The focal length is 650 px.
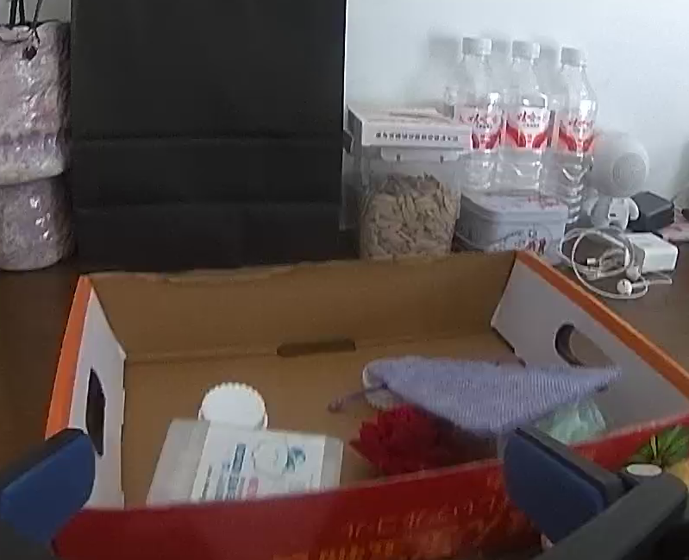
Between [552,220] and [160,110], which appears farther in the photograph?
[552,220]

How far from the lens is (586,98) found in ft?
2.30

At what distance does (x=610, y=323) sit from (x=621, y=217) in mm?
420

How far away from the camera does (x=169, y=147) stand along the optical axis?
22.41 inches

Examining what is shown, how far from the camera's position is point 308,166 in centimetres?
59.5

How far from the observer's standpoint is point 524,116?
0.69 metres

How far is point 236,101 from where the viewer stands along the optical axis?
0.56m

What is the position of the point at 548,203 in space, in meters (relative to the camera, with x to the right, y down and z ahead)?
(0.218, -0.081, 0.661)

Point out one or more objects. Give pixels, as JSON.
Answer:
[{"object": "clear-wrapped pack", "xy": [245, 463]}]

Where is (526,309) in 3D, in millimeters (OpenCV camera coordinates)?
(138, 22, 474)

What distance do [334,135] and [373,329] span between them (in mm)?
201

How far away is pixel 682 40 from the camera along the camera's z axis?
2.403 ft

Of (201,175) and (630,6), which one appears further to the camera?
(630,6)

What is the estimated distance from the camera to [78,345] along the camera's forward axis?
0.34 meters

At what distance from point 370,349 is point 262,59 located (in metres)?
0.28

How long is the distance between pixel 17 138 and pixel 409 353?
0.39m

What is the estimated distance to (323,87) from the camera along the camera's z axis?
1.864ft

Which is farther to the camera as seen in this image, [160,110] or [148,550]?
[160,110]
